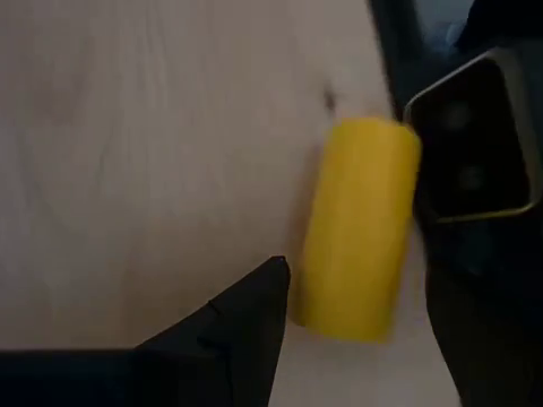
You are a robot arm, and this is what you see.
Measured across, the yellow block at [354, 247] comes to 3 cm.
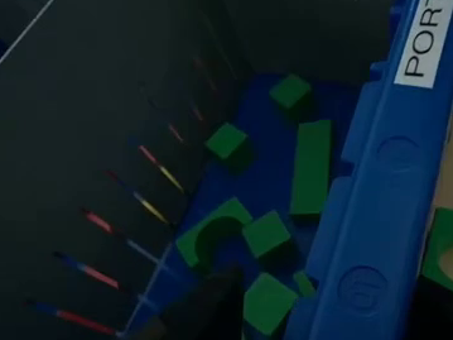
Measured across, the long green block at [313, 143] comes to 3 cm.
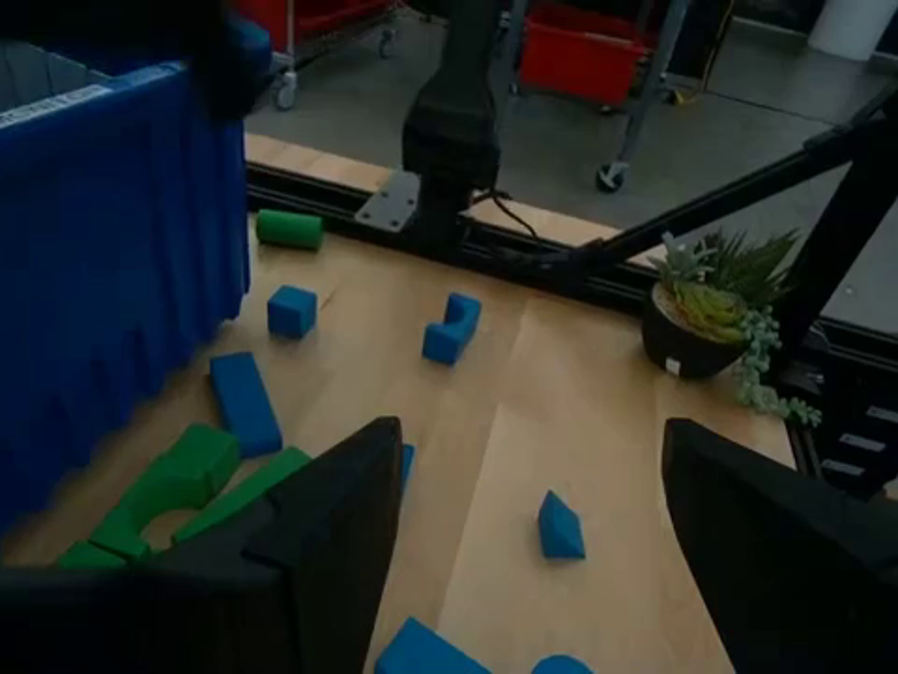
Measured across, the blue block at [244, 403] comes to 3 cm.
